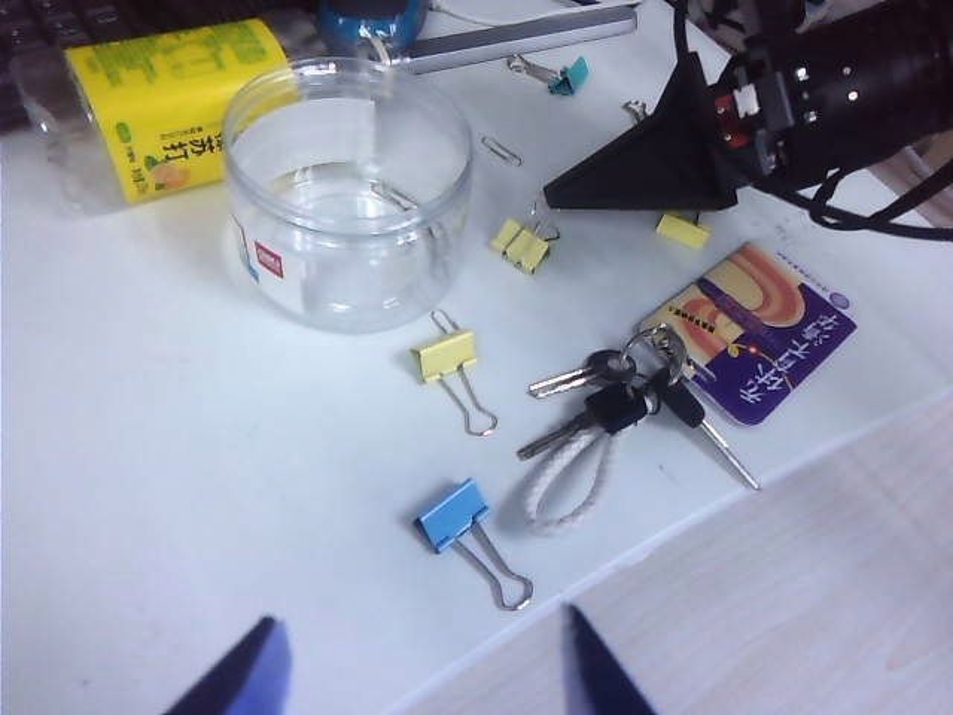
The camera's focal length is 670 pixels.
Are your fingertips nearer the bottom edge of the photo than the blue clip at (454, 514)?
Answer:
yes
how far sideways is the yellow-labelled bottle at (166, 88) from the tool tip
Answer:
12.7 cm to the left
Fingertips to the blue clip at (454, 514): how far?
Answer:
15.5 cm
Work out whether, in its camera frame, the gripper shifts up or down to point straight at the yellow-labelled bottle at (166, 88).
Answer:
up
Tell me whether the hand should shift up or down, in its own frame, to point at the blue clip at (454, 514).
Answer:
down
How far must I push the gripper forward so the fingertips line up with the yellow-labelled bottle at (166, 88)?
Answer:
23.5 cm
